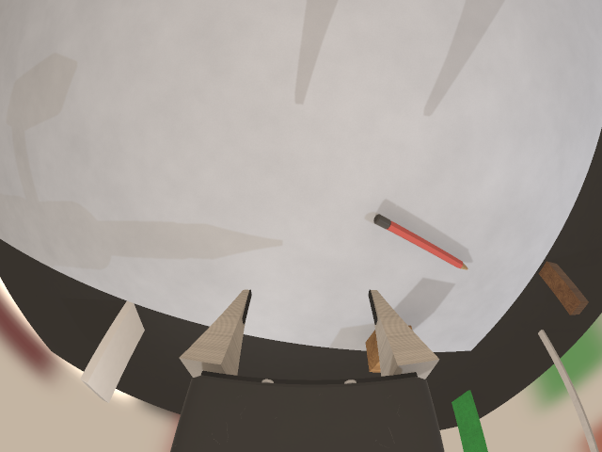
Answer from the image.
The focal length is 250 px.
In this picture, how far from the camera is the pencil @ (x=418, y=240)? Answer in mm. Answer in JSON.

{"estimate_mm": 189}

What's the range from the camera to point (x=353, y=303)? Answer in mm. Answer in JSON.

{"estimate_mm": 239}

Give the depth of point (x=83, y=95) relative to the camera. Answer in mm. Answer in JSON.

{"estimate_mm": 141}

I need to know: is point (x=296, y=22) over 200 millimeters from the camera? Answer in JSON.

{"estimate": false}

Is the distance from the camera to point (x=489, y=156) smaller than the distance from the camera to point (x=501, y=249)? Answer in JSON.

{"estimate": true}

